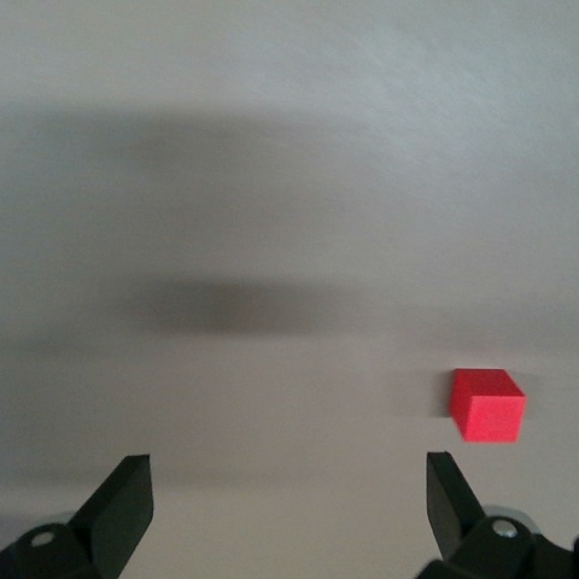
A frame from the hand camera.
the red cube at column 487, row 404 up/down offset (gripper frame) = down 26 mm
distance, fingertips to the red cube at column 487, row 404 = 172 mm
